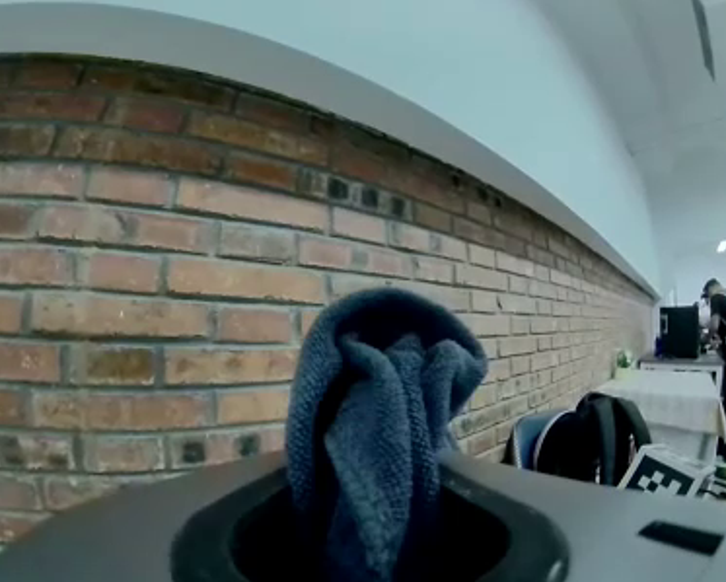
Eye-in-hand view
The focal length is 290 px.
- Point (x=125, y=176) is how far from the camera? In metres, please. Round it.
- about 0.32 m
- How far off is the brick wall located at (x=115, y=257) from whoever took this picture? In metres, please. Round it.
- about 0.31 m
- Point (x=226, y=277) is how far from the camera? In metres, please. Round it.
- about 0.39 m
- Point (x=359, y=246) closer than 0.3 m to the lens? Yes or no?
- no
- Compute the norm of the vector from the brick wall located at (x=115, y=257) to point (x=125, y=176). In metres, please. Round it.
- about 0.11 m
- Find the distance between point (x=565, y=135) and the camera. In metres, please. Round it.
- about 0.80 m
